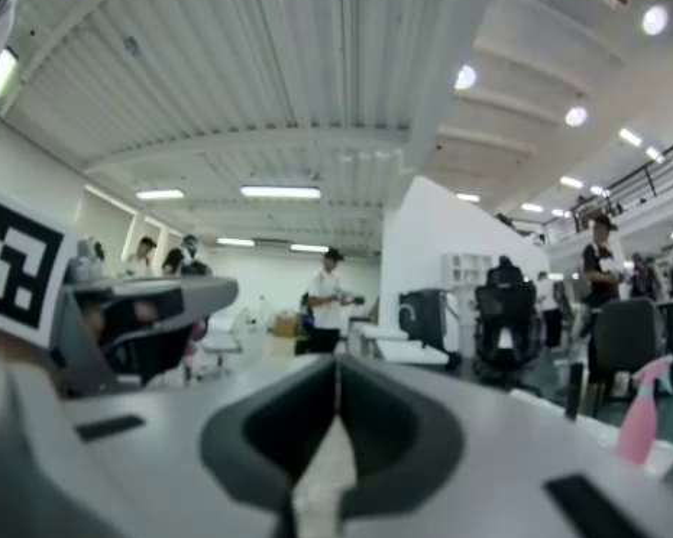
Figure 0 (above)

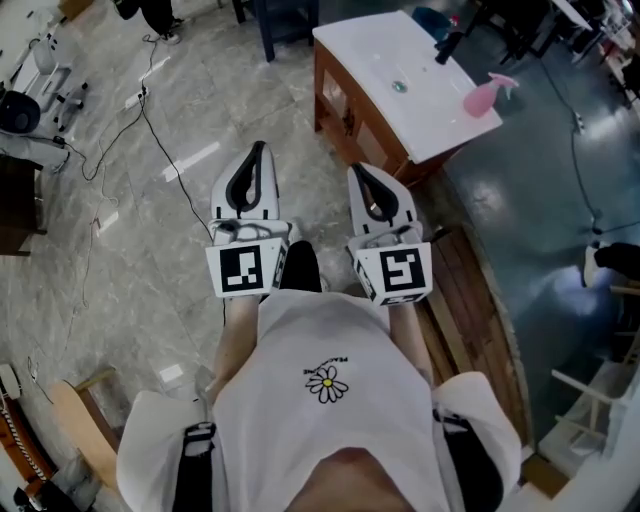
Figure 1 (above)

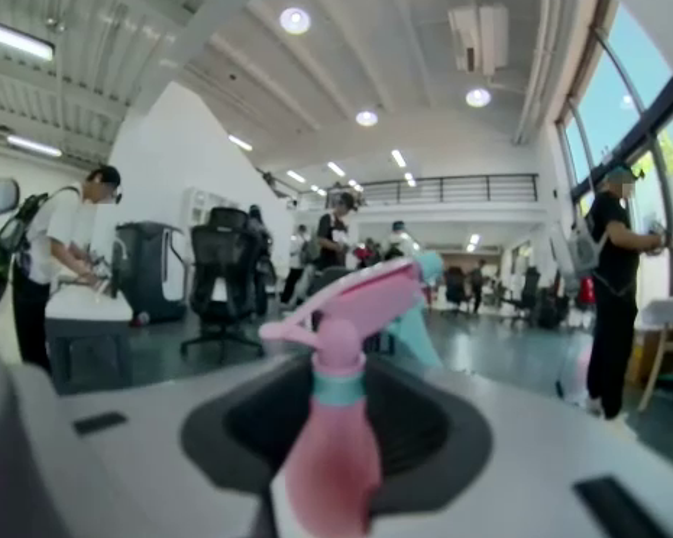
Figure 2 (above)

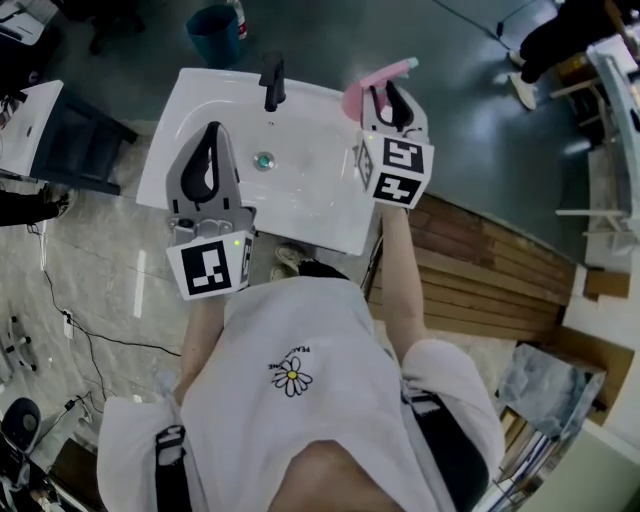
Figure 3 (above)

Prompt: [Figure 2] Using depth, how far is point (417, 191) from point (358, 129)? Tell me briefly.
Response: Just about 304 centimeters.

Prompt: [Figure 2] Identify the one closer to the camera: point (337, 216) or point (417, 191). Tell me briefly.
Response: It's point (337, 216).

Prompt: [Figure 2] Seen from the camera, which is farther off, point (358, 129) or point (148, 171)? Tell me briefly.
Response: Point (358, 129), I'd say.

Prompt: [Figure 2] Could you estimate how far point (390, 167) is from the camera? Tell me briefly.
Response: Maybe 676 centimeters.

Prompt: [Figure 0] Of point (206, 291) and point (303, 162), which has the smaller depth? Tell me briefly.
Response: Point (206, 291) sits closer.

